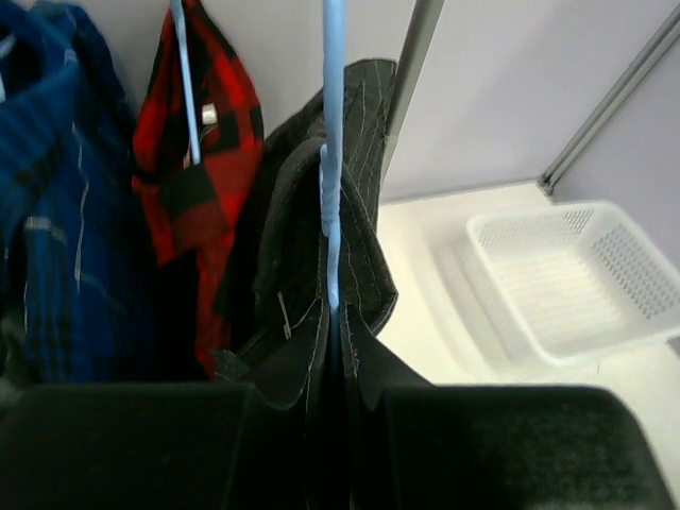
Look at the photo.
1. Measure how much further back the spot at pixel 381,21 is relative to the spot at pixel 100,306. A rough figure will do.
26 cm
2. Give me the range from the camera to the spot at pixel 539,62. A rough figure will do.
67 cm
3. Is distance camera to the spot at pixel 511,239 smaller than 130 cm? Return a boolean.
true
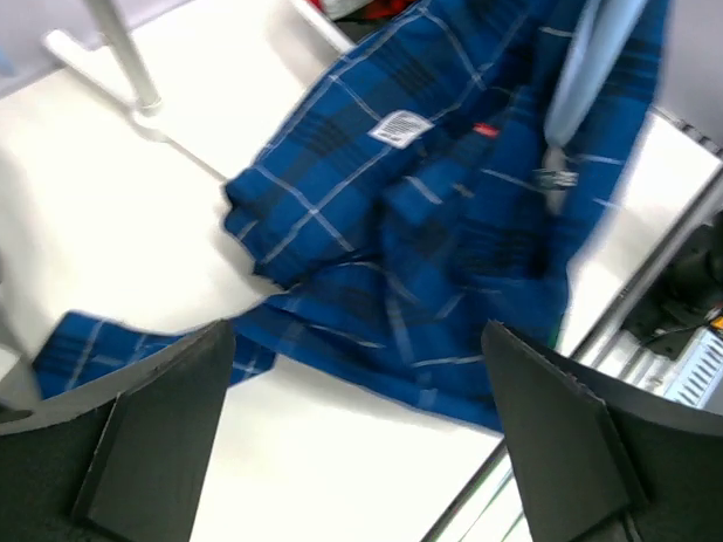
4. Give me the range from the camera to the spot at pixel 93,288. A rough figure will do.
49 cm
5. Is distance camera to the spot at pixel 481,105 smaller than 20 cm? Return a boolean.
false
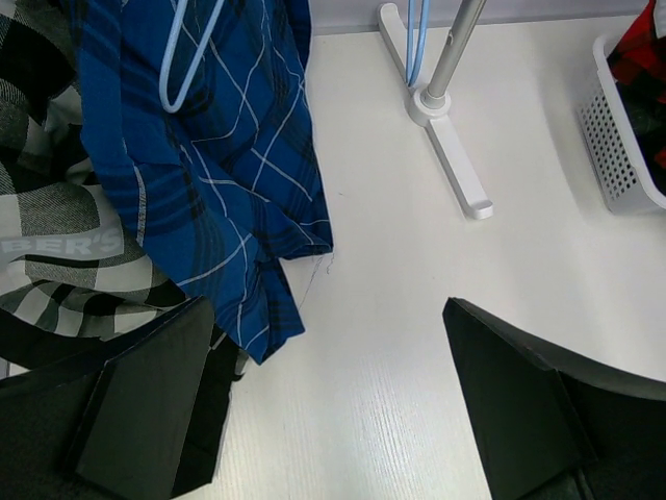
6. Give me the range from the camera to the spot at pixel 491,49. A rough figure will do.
65 cm
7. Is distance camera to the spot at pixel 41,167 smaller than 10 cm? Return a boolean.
false
